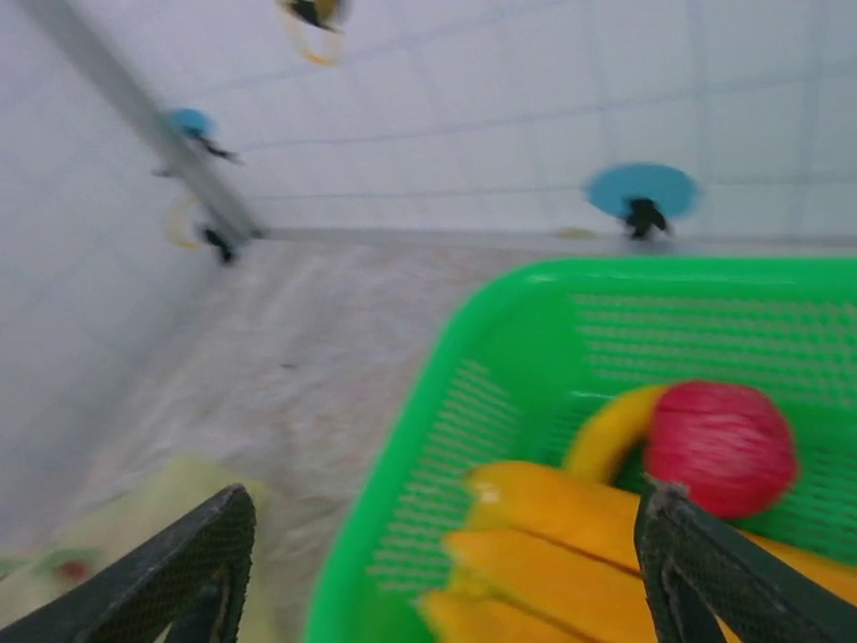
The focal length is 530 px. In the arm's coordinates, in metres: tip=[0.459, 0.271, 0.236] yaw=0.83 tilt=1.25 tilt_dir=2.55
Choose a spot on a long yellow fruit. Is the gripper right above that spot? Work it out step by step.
Long yellow fruit: at (587, 516)
Spot straight below the gripper: below the picture
Offset right in the picture ≈ 0.004 m
Offset up in the picture ≈ 0.056 m
Picture right, in the arm's axes = (cos(yaw), sin(yaw)) = (cos(0.83), sin(0.83)) = (0.675, 0.738)
Picture up, in the arm's axes = (-sin(yaw), cos(yaw)) = (-0.738, 0.675)
Move = offset right · picture right + offset up · picture up = 0.004 · (0.675, 0.738) + 0.056 · (-0.738, 0.675) = (-0.039, 0.041) m
New position = tip + move = (0.459, 0.271) + (-0.039, 0.041) = (0.420, 0.312) m
Length of the move = √((-0.039)² + 0.041²) = 0.057 m
Lined up (within 0.02 m)? 0.057 ≥ 0.02, so no
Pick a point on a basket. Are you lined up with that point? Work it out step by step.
Basket: at (560, 335)
Spot straight below the gripper: below the picture
Offset right in the picture ≈ 0.006 m
Offset up in the picture ≈ 0.182 m
Picture right, in the arm's axes = (cos(yaw), sin(yaw)) = (cos(0.83), sin(0.83)) = (0.675, 0.738)
Picture up, in the arm's axes = (-sin(yaw), cos(yaw)) = (-0.738, 0.675)
Move = offset right · picture right + offset up · picture up = 0.006 · (0.675, 0.738) + 0.182 · (-0.738, 0.675) = (-0.130, 0.127) m
New position = tip + move = (0.459, 0.271) + (-0.130, 0.127) = (0.329, 0.398) m
Length of the move = √((-0.130)² + 0.127²) = 0.182 m
Lined up (within 0.02 m)? 0.182 ≥ 0.02, so no
